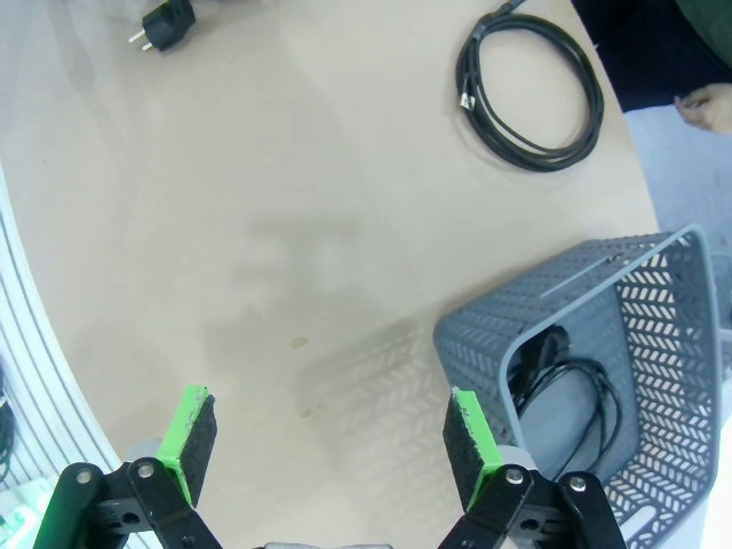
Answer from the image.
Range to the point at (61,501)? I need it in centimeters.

6.4 cm

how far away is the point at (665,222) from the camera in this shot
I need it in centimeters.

146.1 cm

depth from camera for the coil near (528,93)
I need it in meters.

0.344 m

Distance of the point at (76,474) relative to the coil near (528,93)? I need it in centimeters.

41.5 cm

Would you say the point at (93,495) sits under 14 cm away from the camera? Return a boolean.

true

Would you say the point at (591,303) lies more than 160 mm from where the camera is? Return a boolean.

true

